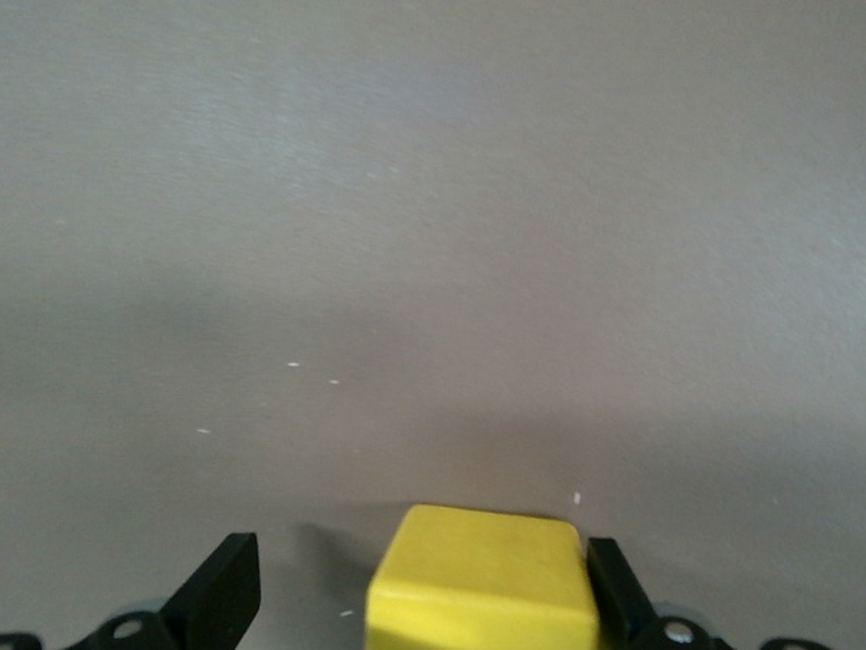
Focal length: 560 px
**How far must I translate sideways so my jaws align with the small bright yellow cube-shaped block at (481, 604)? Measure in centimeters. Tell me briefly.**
1.4 cm right, more or less.

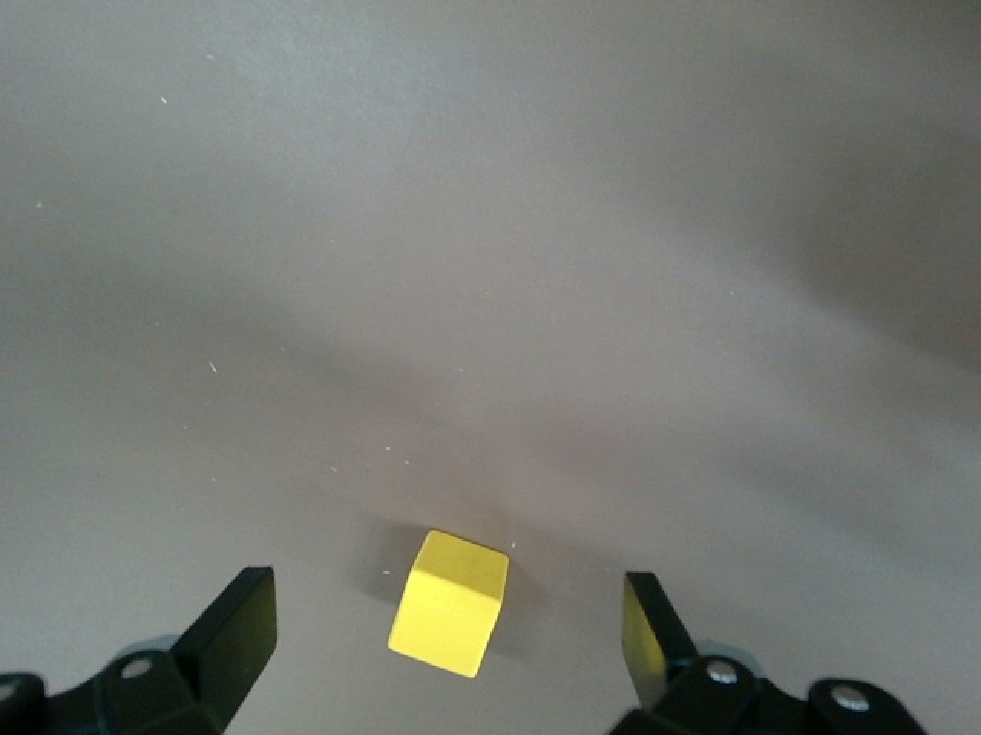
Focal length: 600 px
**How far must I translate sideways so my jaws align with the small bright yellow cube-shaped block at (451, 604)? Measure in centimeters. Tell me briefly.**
1.0 cm left, more or less.

